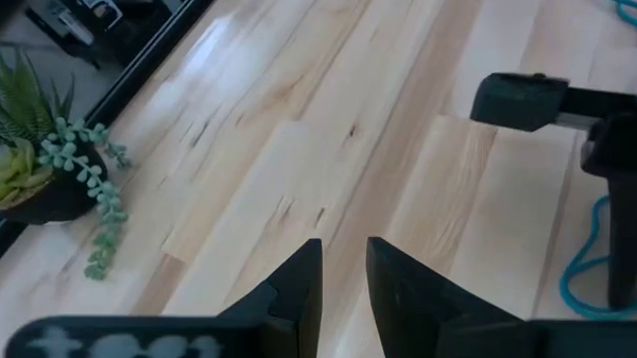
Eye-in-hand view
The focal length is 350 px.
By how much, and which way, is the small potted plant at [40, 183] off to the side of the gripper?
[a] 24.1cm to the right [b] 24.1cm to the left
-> b
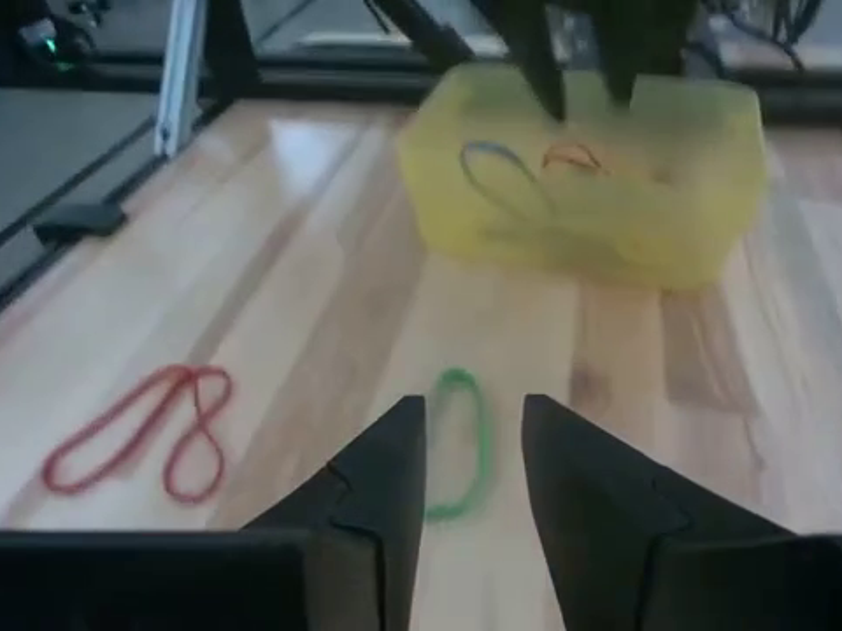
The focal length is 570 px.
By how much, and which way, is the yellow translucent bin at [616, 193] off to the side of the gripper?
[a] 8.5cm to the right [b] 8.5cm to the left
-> a
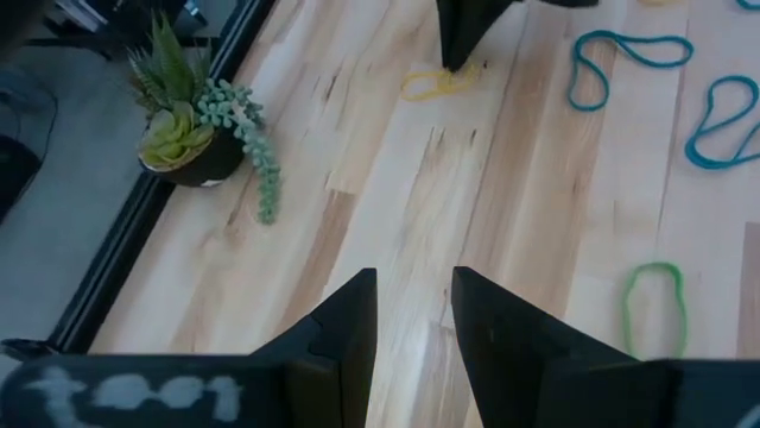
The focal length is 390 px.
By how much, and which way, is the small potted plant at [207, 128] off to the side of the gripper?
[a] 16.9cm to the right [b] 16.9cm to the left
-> b
